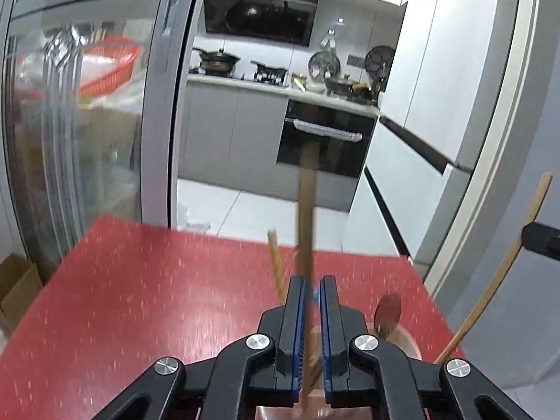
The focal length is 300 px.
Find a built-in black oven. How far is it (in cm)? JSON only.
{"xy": [343, 135], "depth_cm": 192.8}
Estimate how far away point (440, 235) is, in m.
0.70
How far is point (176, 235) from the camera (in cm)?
57.9
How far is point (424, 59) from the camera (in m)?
0.91
